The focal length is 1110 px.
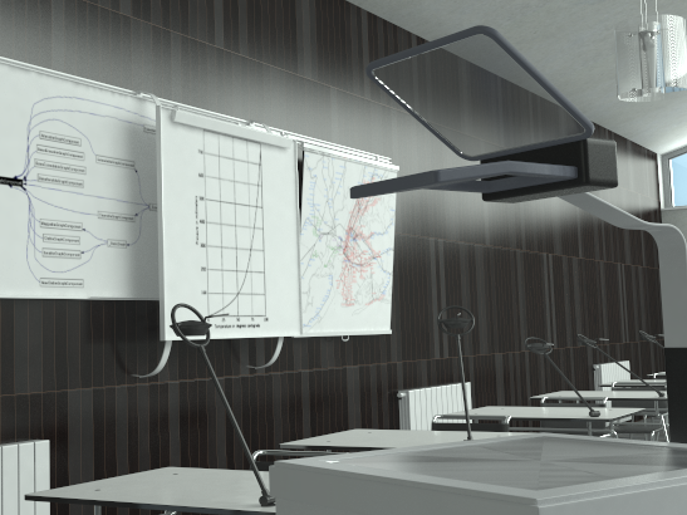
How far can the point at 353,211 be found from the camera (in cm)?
681

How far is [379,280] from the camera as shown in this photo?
714cm

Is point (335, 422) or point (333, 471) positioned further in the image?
point (335, 422)

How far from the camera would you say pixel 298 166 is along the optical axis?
21.5ft

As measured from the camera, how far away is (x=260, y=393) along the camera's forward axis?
6043 millimetres

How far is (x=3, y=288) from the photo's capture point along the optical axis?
14.5ft

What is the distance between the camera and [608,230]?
12148 mm

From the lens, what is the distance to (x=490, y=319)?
9.00 meters

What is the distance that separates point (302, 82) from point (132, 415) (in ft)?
8.13

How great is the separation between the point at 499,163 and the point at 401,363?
6.19 meters

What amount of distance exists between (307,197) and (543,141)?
15.8 ft

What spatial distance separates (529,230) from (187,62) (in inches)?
196

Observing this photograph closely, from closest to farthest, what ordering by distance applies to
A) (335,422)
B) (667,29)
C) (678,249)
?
(678,249) → (667,29) → (335,422)

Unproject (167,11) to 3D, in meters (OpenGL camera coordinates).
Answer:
(-0.89, 1.24, -5.57)

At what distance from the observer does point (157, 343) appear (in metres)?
5.30

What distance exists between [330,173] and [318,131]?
14.5 inches

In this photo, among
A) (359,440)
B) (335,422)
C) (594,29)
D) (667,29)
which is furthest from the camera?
(594,29)

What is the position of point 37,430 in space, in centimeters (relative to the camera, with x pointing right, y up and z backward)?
(-127, -71, -458)

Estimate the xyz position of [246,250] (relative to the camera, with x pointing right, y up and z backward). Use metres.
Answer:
(-0.49, 0.04, -5.61)

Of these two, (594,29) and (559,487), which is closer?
(559,487)

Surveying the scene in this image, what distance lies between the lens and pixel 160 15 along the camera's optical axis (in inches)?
217

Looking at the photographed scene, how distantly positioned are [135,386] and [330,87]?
264 cm
